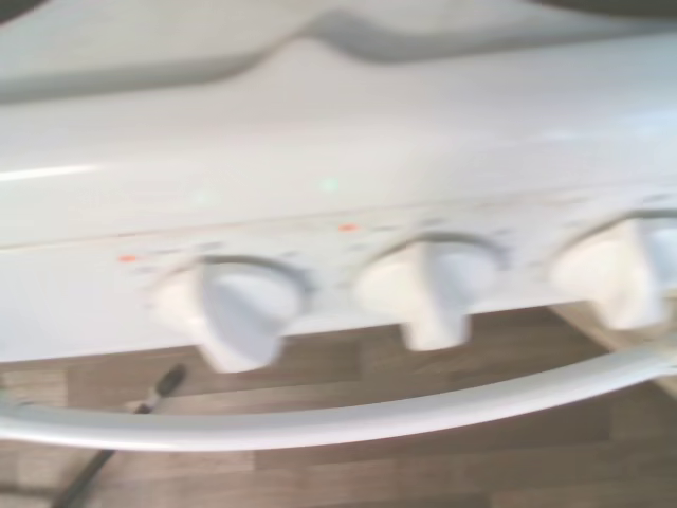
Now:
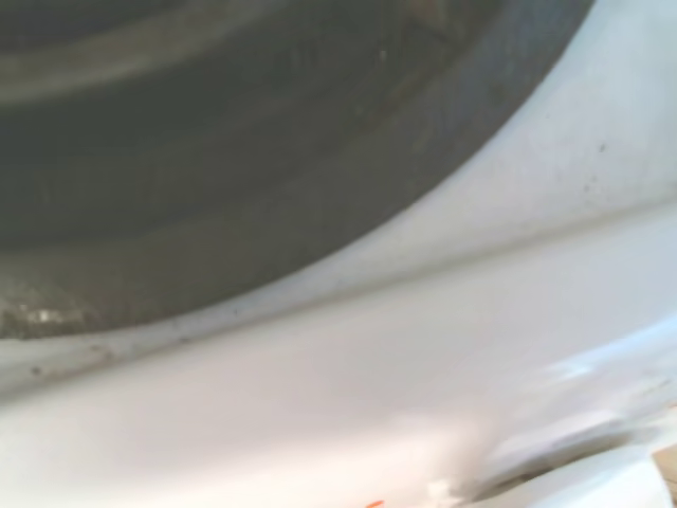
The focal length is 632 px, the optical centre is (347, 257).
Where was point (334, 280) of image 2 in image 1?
out of view
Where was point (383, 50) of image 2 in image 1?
out of view
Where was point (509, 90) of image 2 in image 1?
out of view
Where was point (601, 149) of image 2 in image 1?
out of view
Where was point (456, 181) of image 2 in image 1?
out of view
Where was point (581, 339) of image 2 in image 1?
out of view
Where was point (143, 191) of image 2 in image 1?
out of view
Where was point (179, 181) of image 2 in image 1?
out of view
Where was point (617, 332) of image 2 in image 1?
out of view
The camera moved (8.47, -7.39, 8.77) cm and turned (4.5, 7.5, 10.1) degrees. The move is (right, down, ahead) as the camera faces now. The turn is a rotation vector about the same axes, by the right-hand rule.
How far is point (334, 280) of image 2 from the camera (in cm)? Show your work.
Match in image 1: out of view, so can't triangulate
Depth by eye ~ 10.5 cm
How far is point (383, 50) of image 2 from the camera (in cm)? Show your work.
Match in image 1: out of view, so can't triangulate
Depth by eye ~ 10.8 cm
